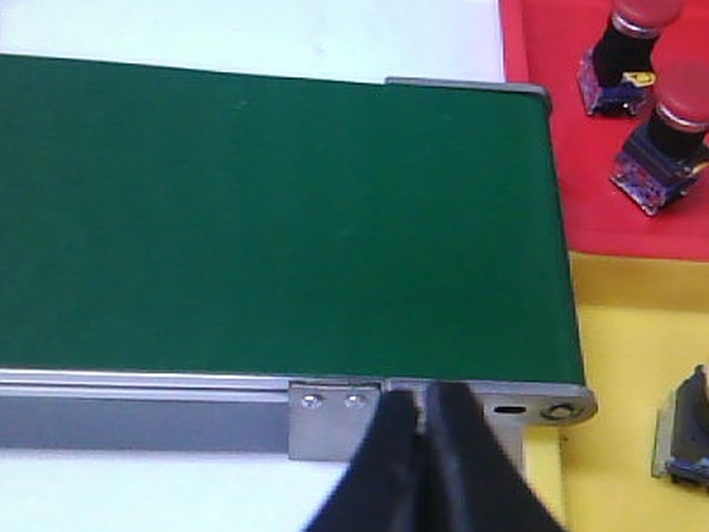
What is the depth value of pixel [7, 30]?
approximately 491 millimetres
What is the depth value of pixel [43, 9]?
approximately 503 millimetres
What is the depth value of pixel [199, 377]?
approximately 312 millimetres
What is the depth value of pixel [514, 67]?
approximately 458 millimetres
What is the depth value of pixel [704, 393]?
approximately 324 millimetres
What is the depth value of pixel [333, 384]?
approximately 313 millimetres
